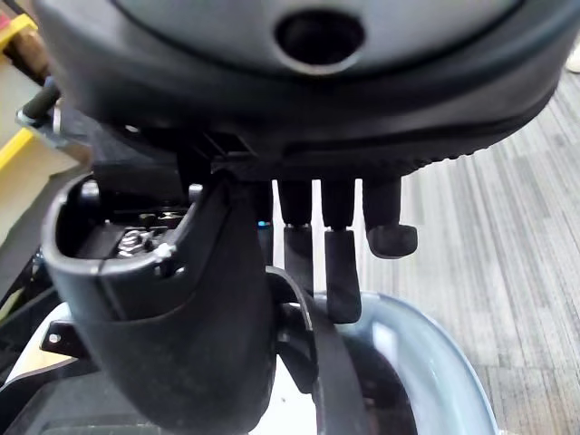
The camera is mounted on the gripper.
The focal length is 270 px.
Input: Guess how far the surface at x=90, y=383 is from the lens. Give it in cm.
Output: 14.9 centimeters
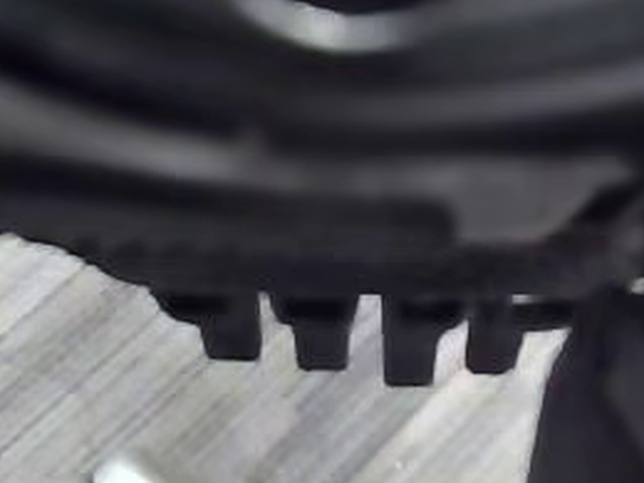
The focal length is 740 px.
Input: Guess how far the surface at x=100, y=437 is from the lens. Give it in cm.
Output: 60.6 centimeters
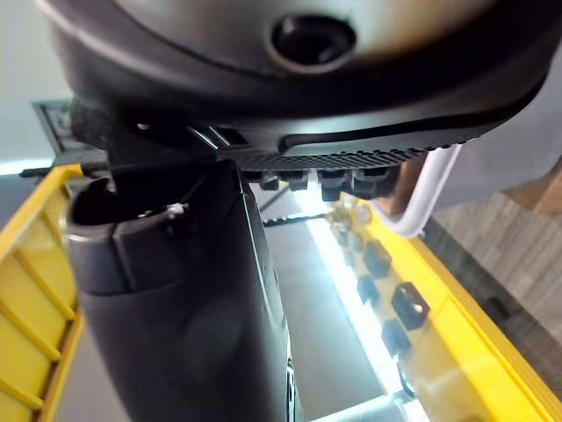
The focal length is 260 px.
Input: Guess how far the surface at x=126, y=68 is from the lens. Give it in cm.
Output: 4.4 centimeters
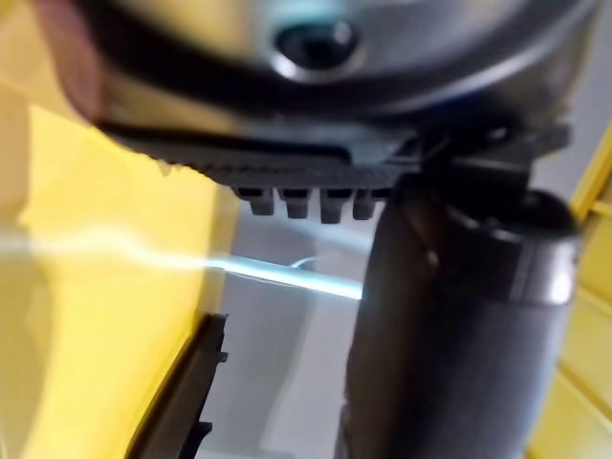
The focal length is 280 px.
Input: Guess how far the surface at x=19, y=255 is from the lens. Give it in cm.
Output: 9.9 centimeters
